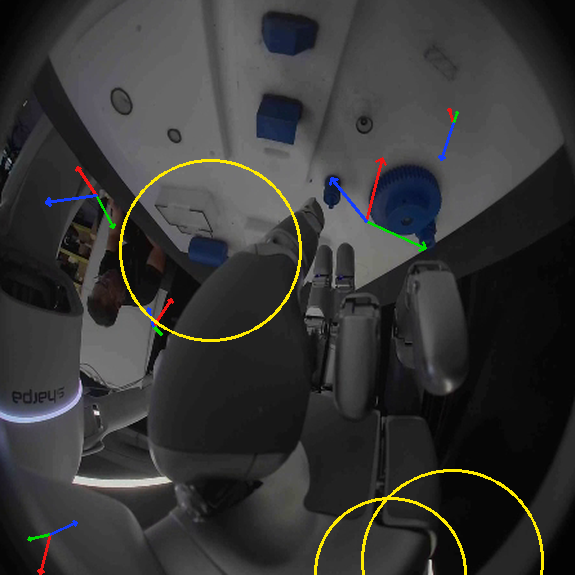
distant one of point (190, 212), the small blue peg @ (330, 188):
point (190, 212)
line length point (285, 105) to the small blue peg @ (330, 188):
2.6 inches
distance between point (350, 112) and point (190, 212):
6.7 inches
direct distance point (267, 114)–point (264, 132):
0.3 inches
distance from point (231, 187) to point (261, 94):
3.7 inches
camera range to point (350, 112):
3.2 inches
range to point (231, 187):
6.2 inches
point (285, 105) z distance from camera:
3.0 inches
